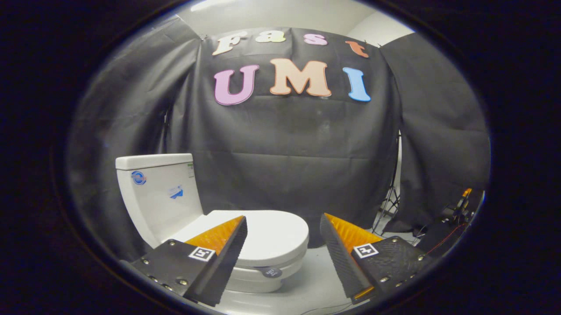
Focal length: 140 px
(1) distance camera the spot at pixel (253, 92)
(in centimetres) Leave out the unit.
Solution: 74.0
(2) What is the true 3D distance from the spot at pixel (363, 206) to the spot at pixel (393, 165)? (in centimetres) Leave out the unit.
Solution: 35.5
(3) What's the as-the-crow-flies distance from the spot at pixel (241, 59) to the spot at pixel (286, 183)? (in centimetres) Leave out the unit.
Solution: 100.3
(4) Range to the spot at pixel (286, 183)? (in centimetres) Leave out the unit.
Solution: 75.7
